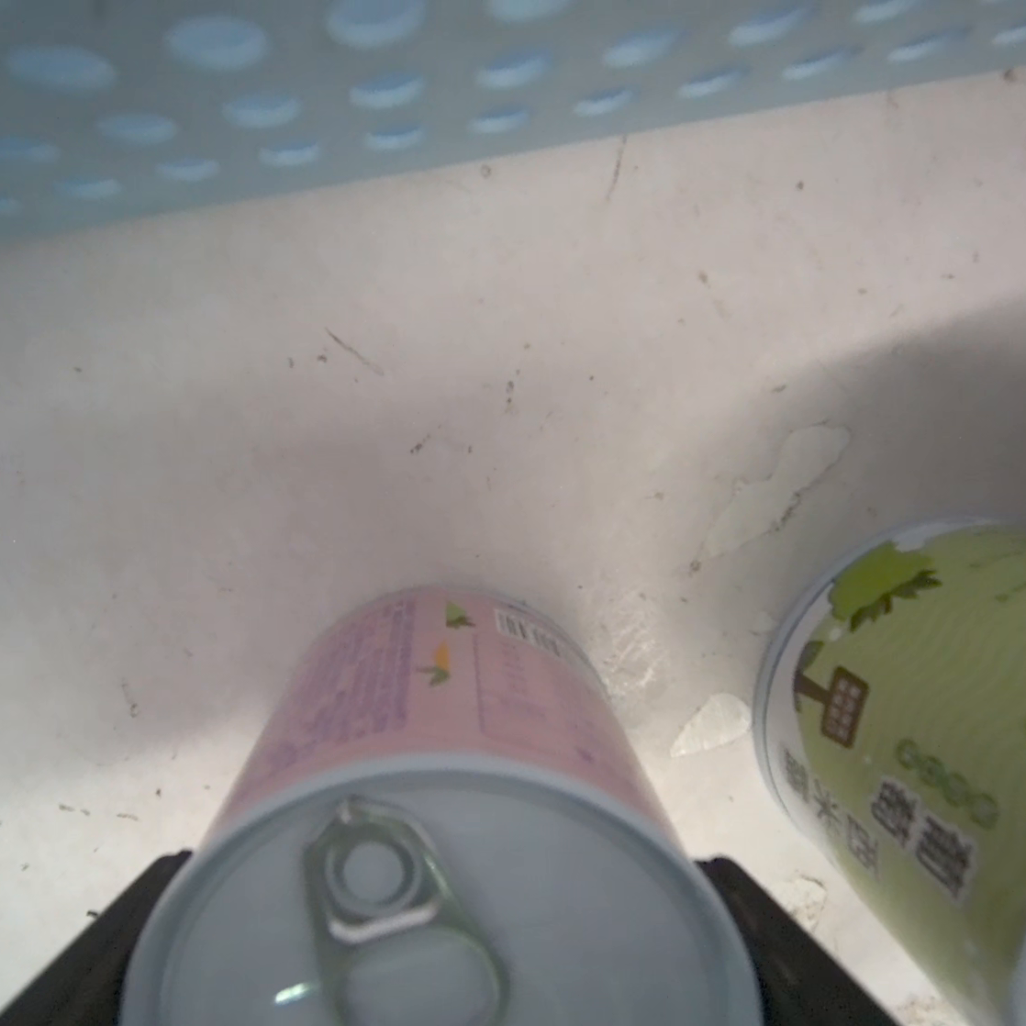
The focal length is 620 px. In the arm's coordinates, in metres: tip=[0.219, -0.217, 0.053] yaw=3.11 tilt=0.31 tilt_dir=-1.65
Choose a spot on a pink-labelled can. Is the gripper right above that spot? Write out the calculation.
Pink-labelled can: pixel (438, 920)
Going straight down, the gripper lands at: (450, 892)
Error right in the image ≈ -0.001 m
Error up in the image ≈ 0.014 m (measured parallel to the ground, though from here the point appears below the landing spot)
Image right, in the arm's axes = (cos(yaw), sin(yaw)) = (cos(3.11), sin(3.11)) = (-1.000, 0.032)
Image up, in the arm's axes = (-sin(yaw), cos(yaw)) = (-0.032, -1.000)
Move = error right · image right + error up · image up = -0.001 · (-1.000, 0.032) + 0.014 · (-0.032, -1.000) = (0.001, -0.014) m
Goal = tip + move = (0.219, -0.217) + (0.001, -0.014) = (0.220, -0.231) m
Distance to move = √(0.001² + (-0.014)²) = 0.014 m
Lined up (within 0.02 m)? 0.014 < 0.02, so yes
